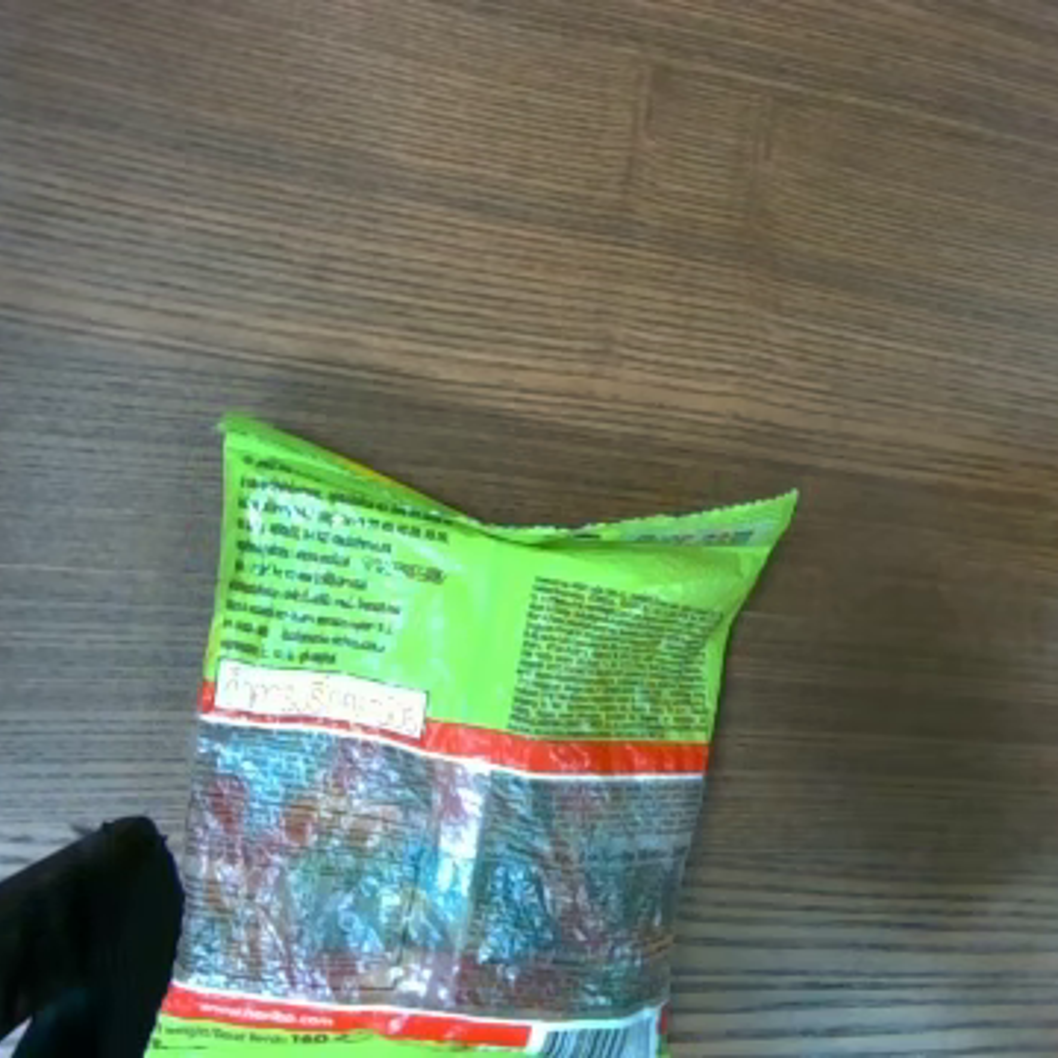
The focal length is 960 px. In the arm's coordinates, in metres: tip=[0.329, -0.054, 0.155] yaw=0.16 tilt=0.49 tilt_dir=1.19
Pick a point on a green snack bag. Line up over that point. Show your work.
Green snack bag: at (465, 768)
Where the gripper would land: (497, 650)
Gap right in the image ≈ -0.008 m
Gap up in the image ≈ -0.029 m
Image right, in the arm's axes = (cos(yaw), sin(yaw)) = (cos(0.16), sin(0.16)) = (0.987, 0.159)
Image up, in the arm's axes = (-sin(yaw), cos(yaw)) = (-0.159, 0.987)
Move = gap right * image right + gap up * image up = -0.008 * (0.987, 0.159) + (-0.029) * (-0.159, 0.987) = (-0.003, -0.030) m
New position = tip + move = (0.329, -0.054) + (-0.003, -0.030) = (0.326, -0.084) m
Distance to move = sqrt((-0.003)^2 + (-0.030)^2) = 0.030 m
Already lined up (within 0.02 m)? 0.030 >= 0.02, so no
